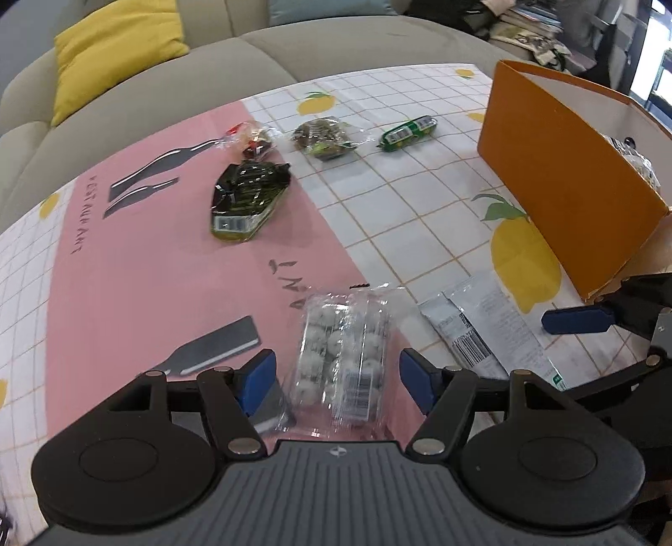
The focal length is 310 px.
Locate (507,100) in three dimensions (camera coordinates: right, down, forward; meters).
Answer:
(0.161, -0.171, 0.228)

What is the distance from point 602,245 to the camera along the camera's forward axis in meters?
0.17

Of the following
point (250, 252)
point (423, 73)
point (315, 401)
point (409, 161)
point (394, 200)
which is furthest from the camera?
point (423, 73)

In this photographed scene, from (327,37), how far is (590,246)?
738 millimetres

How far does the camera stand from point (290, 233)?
248 millimetres

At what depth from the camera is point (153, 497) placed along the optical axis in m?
0.04

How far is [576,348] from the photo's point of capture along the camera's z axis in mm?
180

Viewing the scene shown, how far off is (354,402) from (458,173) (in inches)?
9.59

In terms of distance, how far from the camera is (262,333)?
0.658 ft

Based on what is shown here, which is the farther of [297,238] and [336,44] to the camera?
[336,44]

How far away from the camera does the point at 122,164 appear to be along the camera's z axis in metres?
0.34

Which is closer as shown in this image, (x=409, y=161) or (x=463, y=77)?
(x=409, y=161)

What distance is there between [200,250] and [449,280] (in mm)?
199

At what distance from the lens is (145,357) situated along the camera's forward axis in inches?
7.51

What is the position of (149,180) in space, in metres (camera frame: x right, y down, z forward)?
(-0.221, -0.118, 0.308)

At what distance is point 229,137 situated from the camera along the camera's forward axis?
291mm

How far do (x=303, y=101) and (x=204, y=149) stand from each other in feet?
0.52

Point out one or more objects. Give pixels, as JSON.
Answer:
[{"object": "yellow cushion", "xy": [113, 45]}]
